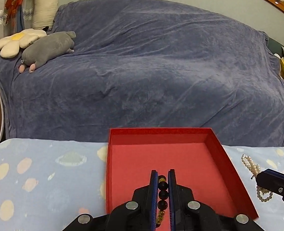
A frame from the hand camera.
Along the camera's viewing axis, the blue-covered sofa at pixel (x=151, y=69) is 793 millimetres out.
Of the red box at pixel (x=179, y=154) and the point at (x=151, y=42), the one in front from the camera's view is the red box at pixel (x=179, y=154).
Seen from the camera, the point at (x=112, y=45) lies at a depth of 1038 millimetres.
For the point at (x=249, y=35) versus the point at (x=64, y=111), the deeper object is the point at (x=249, y=35).
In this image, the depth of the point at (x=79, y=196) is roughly 240 millimetres.
